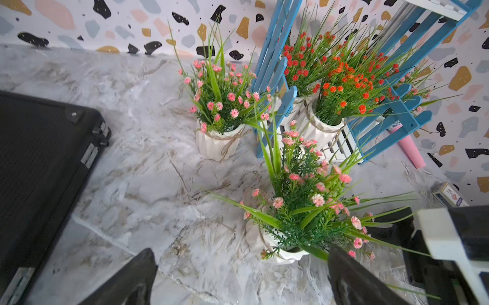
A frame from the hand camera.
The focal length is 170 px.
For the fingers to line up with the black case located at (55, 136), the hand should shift 26.3 cm left.
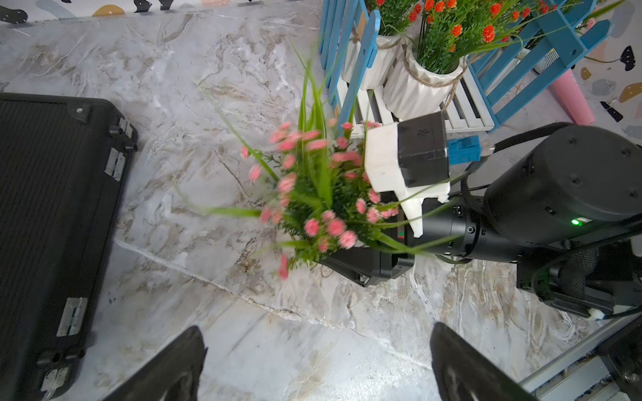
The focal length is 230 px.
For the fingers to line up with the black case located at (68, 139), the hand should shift 26.8 cm left.
